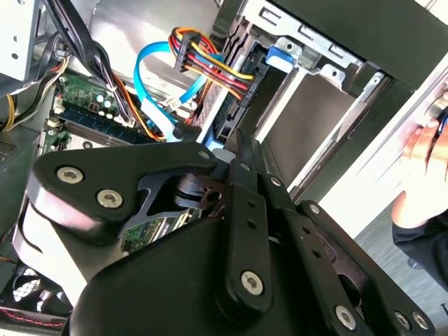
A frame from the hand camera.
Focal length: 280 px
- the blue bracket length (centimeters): 1.8
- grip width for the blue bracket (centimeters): 1.1
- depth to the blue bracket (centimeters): 16.9
